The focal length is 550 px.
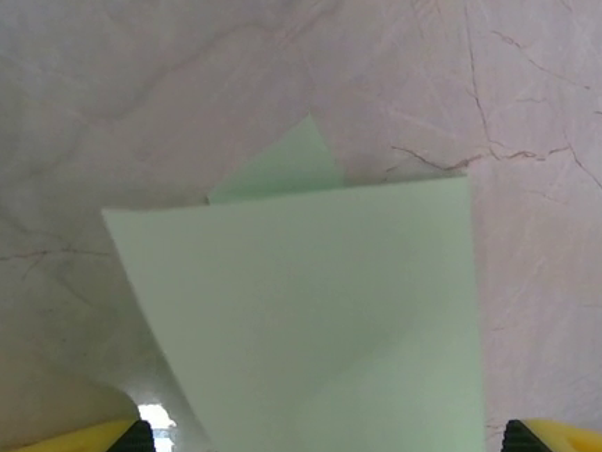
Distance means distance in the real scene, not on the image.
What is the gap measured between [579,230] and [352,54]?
10.2 cm

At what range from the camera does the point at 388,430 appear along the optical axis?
0.423 ft

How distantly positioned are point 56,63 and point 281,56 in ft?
0.120

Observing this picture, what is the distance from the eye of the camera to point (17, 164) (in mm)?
76

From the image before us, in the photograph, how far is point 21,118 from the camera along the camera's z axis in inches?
2.97

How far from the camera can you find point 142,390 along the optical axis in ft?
0.304

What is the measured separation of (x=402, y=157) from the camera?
11.6cm

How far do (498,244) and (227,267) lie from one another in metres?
0.079

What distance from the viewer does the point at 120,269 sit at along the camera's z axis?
0.087m

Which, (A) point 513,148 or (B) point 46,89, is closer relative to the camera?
(B) point 46,89

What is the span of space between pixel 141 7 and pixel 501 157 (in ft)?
0.304

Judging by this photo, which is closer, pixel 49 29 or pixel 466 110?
pixel 49 29

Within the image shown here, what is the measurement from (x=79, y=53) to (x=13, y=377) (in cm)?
4.8

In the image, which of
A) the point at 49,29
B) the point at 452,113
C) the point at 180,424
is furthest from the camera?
the point at 452,113

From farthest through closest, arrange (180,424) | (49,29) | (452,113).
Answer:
(452,113)
(180,424)
(49,29)

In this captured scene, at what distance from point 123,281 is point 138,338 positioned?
1.0 centimetres

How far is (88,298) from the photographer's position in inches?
3.33

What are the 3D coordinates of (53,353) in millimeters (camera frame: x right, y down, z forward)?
(-37, 19, 83)

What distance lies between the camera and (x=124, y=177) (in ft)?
0.277

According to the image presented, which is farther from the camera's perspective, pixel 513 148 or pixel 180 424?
pixel 513 148

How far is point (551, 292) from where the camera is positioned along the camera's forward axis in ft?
0.530

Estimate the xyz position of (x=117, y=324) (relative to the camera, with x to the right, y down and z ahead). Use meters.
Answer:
(-0.029, 0.016, 0.088)

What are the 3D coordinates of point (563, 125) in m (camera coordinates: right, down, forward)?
(0.073, -0.028, 0.149)
